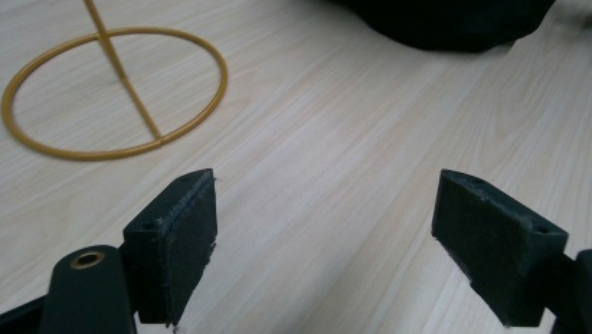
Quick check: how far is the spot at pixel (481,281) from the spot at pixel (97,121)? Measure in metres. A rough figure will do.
About 0.24 m apart.
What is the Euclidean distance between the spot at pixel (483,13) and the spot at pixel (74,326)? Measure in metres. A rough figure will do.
About 0.34 m, straight-line.
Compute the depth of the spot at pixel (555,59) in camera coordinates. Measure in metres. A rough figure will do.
The depth is 0.31 m.
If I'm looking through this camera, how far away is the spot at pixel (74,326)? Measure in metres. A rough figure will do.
0.05 m from the camera.
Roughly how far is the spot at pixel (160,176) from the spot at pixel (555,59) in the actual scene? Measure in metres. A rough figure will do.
Straight line: 0.38 m.
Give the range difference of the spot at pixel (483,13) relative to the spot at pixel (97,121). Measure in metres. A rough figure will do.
0.05 m behind.
